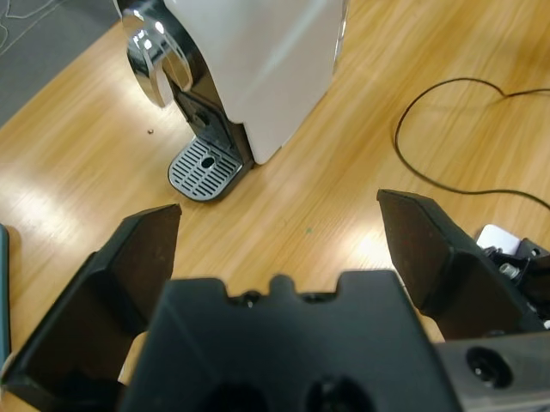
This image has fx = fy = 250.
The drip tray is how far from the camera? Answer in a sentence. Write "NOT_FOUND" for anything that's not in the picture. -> The distance from the camera to the drip tray is 332 millimeters.
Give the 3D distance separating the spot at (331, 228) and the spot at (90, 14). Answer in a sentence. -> A straight line from the spot at (331, 228) to the spot at (90, 14) would be 2412 millimeters long.
